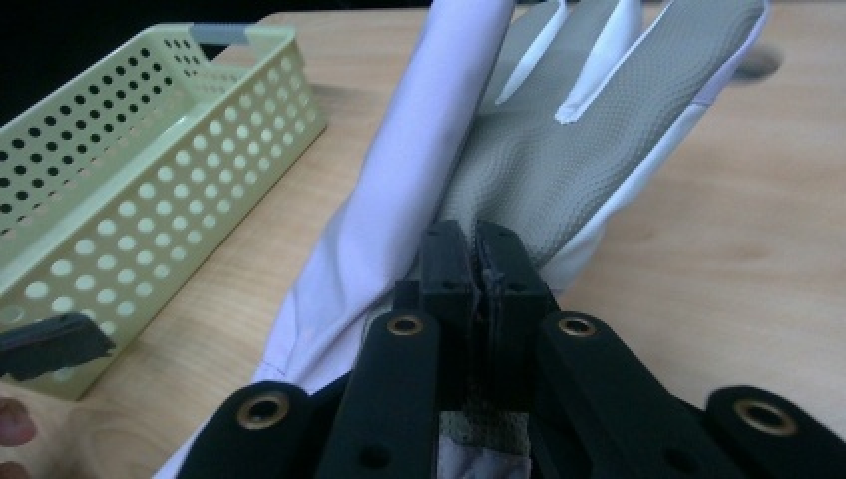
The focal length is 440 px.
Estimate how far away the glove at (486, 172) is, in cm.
12.0
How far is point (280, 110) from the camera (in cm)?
32.8
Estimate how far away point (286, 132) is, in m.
0.340
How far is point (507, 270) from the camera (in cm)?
8.3
